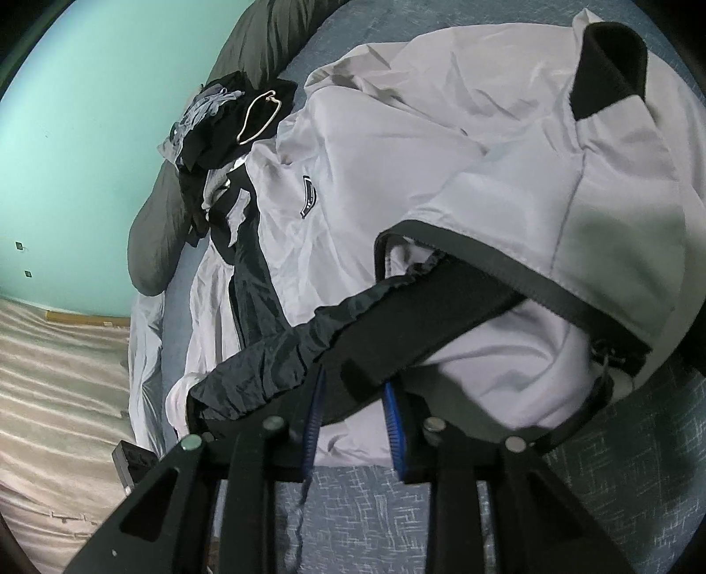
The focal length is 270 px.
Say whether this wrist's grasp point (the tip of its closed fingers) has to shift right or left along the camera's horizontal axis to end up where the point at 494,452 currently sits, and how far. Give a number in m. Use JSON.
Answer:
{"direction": "right", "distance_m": 0.042}

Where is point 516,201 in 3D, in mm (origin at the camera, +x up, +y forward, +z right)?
(32, 71, 54)

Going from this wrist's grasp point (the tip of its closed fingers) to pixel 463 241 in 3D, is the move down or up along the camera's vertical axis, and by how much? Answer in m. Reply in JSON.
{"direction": "up", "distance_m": 0.056}

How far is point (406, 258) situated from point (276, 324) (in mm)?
163

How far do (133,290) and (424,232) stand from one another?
6.085 ft

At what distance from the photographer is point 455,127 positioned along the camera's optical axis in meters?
0.146

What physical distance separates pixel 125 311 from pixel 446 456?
211.8cm

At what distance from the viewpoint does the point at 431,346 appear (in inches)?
4.11

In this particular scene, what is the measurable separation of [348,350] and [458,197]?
8.6 centimetres

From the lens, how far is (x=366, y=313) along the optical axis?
13.0 centimetres

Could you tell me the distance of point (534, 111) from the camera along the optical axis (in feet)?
0.308

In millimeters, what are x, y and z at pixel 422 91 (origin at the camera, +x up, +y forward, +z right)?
(170, 164, 57)

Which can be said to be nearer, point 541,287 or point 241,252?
point 541,287

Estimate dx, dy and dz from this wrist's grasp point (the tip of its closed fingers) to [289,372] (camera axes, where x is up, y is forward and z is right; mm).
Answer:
(-6, 24, -38)

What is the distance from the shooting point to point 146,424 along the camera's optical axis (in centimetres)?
76.1

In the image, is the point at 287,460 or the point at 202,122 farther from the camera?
the point at 202,122

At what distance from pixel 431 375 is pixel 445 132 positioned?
130 mm

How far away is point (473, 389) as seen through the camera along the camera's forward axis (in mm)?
102

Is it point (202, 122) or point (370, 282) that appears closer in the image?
point (370, 282)

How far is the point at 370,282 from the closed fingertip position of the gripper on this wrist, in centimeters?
5.7

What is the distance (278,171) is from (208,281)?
0.237 metres

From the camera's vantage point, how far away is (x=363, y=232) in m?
0.151

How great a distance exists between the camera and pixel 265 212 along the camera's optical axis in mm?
303

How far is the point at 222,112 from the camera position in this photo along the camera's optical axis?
17.05 inches

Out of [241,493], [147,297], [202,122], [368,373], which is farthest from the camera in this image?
[147,297]

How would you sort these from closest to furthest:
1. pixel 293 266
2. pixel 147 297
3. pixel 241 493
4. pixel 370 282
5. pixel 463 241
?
pixel 241 493 < pixel 463 241 < pixel 370 282 < pixel 293 266 < pixel 147 297

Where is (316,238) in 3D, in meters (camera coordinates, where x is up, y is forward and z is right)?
(0.052, 0.218, -0.030)
